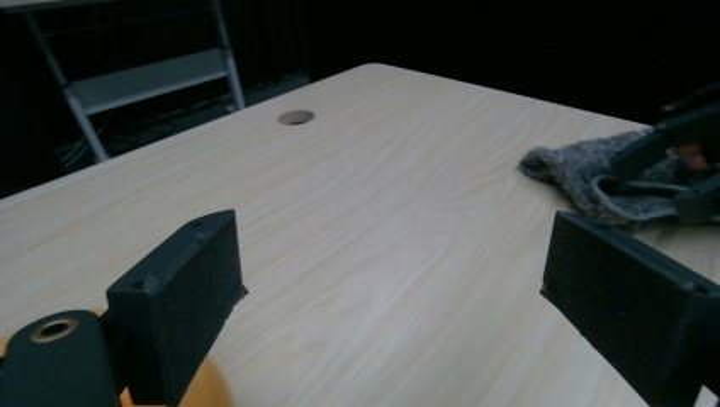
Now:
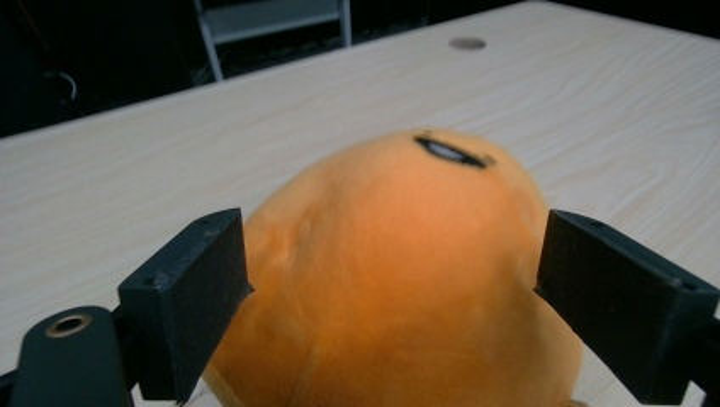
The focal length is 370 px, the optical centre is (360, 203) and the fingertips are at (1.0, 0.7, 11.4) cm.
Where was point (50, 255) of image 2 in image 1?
out of view
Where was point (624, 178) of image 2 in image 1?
[409, 258]
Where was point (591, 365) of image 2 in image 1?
out of view
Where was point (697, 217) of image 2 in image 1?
[464, 294]
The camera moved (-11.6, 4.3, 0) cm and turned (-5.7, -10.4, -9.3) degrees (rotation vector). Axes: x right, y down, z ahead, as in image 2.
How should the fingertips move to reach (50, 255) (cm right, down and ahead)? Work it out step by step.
Match in image 1: out of view, so can't triangulate
Depth by eye ≈ 24.3 cm
Right of the camera ≈ -20.6 cm
Down from the camera ≈ 3.4 cm
Offset = (right, down, depth) − fingertips = (-20.6, 3.4, 24.3) − (1.0, 0.7, 11.4) = (-21.6, 2.7, 12.9) cm
Between the fingers? no
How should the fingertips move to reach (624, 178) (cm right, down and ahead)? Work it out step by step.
Match in image 1: (409, 258)
Lens distortion: small
With the camera's turn undone = (409, 258) rotated by (5.7, 10.4, 9.3) degrees = (472, 235)
Parallax in x = 472 − 624 = -152 px
Pixels from centre = 472 − 360 = 112 px
Depth = (focal length × move right − pixels from centre × move ahead) ÷ parallax = (370 × (-11.6) − 112 × 0) ÷ (-152) = (-4292 − 0) ÷ (-152) = -4292 ÷ (-152) = 28.2 cm
Right of the camera ≈ 20.3 cm
Down from the camera ≈ -1.9 cm
Offset = (right, down, depth) − fingertips = (20.3, -1.9, 28.2) − (1.0, 0.7, 11.4) = (19.3, -2.6, 16.8) cm
Between the fingers? no
